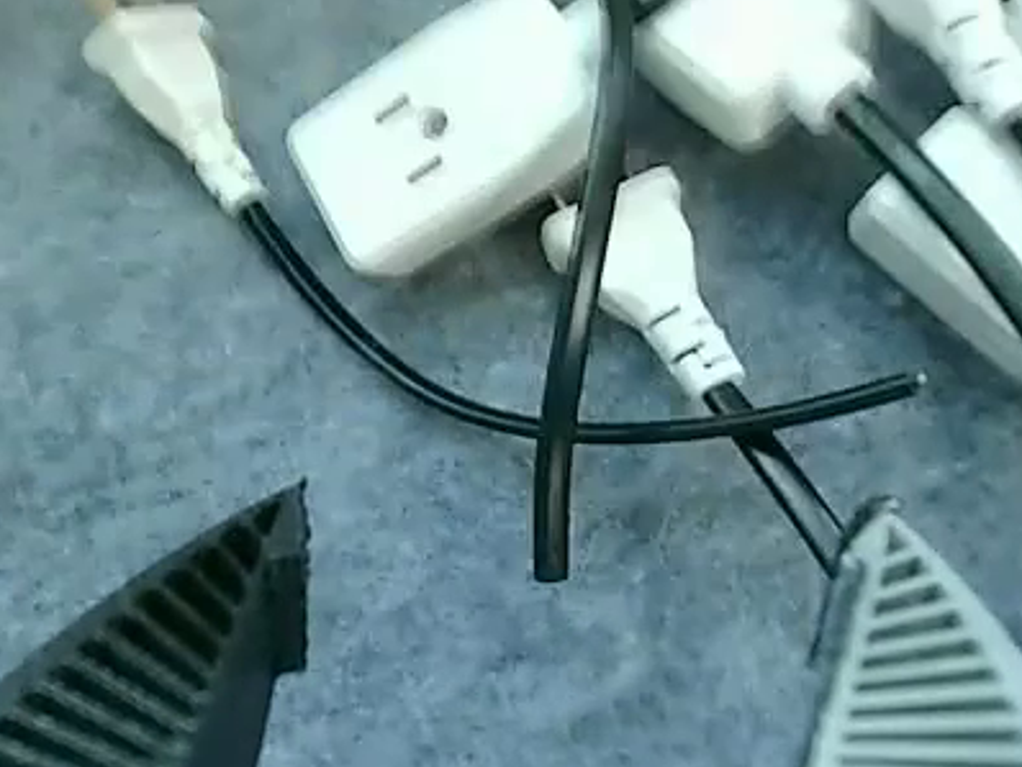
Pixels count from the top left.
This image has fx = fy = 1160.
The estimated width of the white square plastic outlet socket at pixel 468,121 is 5.6 centimetres.
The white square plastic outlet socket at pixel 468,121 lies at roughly 22.0 centimetres from the camera.
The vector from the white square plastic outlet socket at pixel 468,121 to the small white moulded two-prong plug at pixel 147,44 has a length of 7.8 centimetres.
